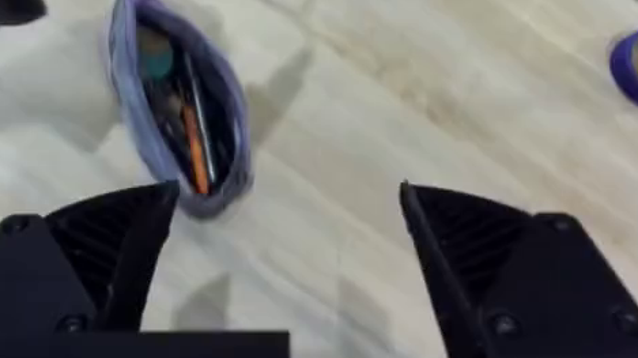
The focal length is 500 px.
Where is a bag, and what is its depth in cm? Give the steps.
Position in the image: (143, 14)
Endpoints: (125, 122), (231, 69)
Span in pixels = √((231 − 125)² + (122 − 69)²) = 119 px
Actual span ≈ 10.0 cm
Distance from the camera = focal length × actual span ÷ span in pixels = 500 × 10.0 ÷ 119 = 42.0 cm
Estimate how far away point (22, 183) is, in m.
0.461
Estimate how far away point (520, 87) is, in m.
0.573
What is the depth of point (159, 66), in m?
0.477
